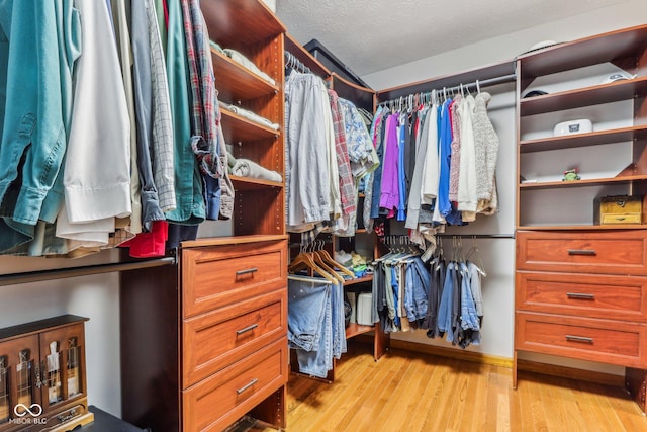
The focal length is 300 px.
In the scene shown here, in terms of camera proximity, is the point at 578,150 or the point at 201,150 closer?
the point at 201,150

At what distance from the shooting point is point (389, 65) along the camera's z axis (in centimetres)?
253

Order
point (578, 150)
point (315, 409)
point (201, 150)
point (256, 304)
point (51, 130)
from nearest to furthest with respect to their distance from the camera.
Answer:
1. point (51, 130)
2. point (201, 150)
3. point (256, 304)
4. point (315, 409)
5. point (578, 150)

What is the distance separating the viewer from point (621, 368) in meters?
1.85

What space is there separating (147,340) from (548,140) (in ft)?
7.43

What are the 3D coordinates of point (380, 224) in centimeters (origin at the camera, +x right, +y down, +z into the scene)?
(43, 6, 223)

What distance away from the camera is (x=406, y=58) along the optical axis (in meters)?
2.42

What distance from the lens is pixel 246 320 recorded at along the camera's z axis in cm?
119

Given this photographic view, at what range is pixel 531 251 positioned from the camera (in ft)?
5.87

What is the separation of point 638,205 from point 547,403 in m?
1.19

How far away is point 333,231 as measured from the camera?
166cm

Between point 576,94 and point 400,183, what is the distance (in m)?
1.10

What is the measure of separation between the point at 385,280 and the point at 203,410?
1.37m

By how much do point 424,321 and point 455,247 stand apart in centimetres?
62

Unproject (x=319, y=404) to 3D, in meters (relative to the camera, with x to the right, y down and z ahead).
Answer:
(-0.02, 1.05, 1.67)

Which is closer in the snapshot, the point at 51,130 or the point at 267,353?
the point at 51,130

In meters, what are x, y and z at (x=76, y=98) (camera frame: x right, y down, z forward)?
(-0.52, -0.24, 0.62)

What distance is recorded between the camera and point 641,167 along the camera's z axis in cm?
170

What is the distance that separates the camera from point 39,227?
0.64 m

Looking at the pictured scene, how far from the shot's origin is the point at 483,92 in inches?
81.1

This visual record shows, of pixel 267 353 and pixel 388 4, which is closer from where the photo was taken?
pixel 267 353

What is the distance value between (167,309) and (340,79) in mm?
1643

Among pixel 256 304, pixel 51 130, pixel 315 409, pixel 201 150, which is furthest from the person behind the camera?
pixel 315 409
